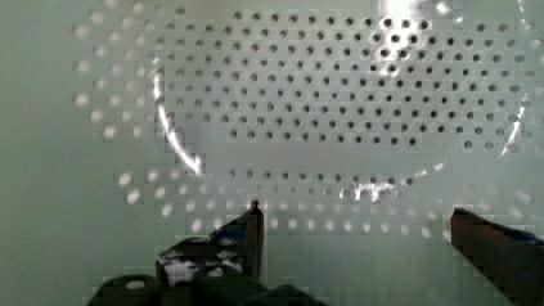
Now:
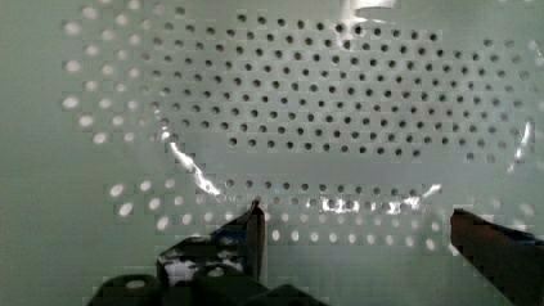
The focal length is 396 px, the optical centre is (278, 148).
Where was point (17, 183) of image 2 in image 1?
out of view
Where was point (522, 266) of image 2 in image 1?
on the gripper
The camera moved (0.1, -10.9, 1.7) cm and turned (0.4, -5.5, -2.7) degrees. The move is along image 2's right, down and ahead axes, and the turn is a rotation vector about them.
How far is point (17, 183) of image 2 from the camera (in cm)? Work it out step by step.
In image 1: out of view, so can't triangulate
Depth by eye ≈ 18.0 cm
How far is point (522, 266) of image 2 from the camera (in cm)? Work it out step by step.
In image 1: it moves with the camera, so can't triangulate
Depth by eye ≈ 12.4 cm
